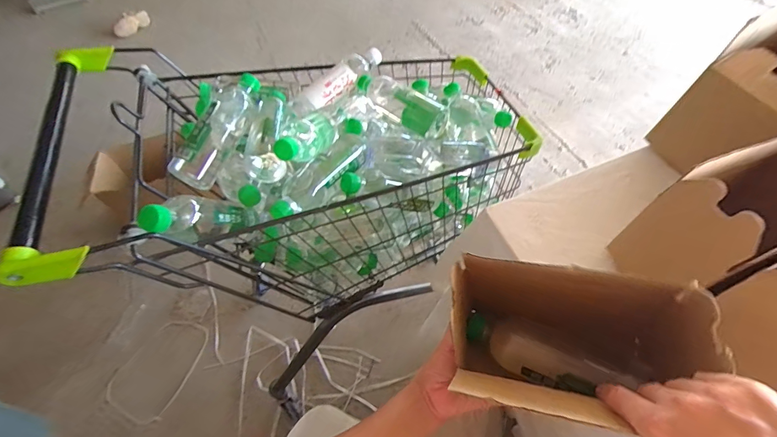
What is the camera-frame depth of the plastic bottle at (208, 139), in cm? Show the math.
Opposite edges: (247, 72), (194, 188)
Actual size across the line of sight ≈ 20.0 cm
Apparent size = √((247 − 194)² + (188 − 72)²) = 128 px
Focal length ≈ 370 px
Distance from the camera = focal length × actual size ÷ apparent size = 370 × 20.0 ÷ 128 = 57.8 cm
